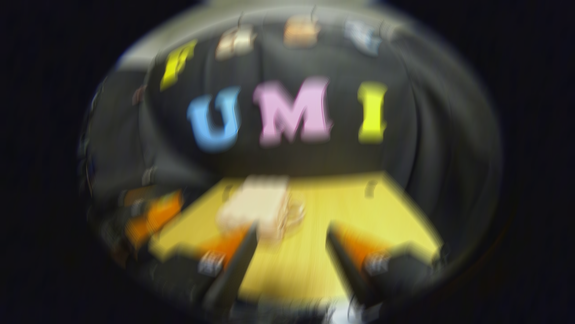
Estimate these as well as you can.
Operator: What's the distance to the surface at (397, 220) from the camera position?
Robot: Approx. 41.4 cm
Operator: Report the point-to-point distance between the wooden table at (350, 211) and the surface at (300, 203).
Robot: Approx. 22.6 cm
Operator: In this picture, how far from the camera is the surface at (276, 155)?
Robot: Approx. 76.1 cm
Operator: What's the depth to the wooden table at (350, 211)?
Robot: Approx. 55.3 cm
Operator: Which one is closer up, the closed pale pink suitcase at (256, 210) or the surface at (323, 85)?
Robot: The closed pale pink suitcase at (256, 210)
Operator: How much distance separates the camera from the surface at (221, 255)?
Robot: Approx. 8.1 cm
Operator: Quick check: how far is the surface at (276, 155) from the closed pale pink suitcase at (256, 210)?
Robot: Approx. 40.8 cm
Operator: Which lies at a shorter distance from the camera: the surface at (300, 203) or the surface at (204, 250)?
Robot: The surface at (204, 250)
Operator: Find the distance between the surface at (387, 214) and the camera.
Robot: Approx. 46.8 cm
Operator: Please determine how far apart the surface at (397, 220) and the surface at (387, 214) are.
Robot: Approx. 6.1 cm
